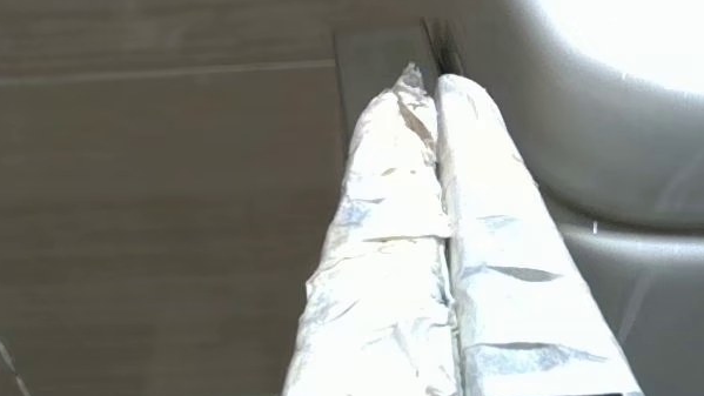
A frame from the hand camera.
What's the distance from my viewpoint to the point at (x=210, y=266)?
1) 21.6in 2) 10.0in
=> 1)
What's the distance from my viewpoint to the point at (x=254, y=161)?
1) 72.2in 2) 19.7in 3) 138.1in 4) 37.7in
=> 2)
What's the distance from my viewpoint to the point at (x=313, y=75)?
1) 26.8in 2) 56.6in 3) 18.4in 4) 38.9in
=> 3)
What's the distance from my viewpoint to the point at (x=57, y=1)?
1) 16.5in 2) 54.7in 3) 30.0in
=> 1)
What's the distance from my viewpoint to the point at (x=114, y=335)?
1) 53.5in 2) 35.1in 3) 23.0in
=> 3)
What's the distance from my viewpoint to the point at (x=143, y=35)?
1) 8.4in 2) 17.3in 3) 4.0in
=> 2)
